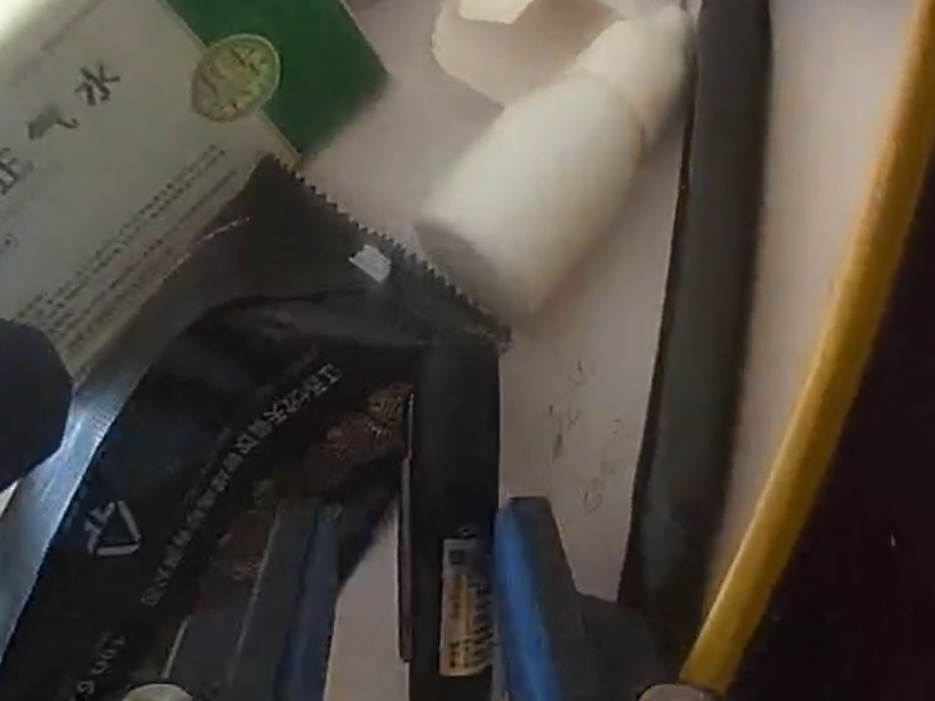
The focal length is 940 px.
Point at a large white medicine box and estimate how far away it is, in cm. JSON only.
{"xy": [92, 73], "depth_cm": 14.0}
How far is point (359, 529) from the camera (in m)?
0.153
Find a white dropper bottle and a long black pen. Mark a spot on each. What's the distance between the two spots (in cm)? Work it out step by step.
White dropper bottle: at (565, 165), depth ~ 14.6 cm
Long black pen: at (710, 211), depth ~ 14.4 cm
Gap in the image plane ~ 2.4 cm
Depth gap = 14.6 - 14.4 = 0.2 cm
Distance = sqrt(gap in the image plane**2 + depth gap**2) = sqrt(2.4**2 + 0.2**2) = 2.4 cm
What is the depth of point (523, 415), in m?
0.155
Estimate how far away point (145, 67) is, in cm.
14.6
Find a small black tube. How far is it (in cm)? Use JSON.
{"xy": [458, 561], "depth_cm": 12.5}
